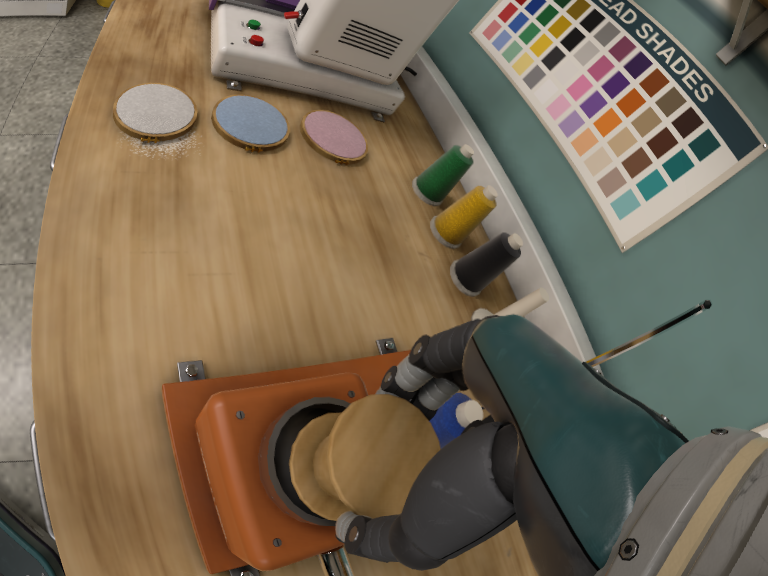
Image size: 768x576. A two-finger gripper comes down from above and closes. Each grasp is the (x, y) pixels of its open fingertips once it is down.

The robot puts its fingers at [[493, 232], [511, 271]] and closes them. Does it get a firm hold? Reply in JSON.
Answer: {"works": true}

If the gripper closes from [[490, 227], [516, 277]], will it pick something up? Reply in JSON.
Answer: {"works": true}

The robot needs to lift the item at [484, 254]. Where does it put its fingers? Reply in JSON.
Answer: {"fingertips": [[489, 232], [512, 270]]}

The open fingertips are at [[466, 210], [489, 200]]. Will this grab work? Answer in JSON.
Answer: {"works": true}

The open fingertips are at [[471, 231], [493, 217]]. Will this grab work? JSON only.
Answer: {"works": false, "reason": "slips"}

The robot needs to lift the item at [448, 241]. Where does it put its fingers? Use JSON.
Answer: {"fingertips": [[467, 187], [488, 221]]}

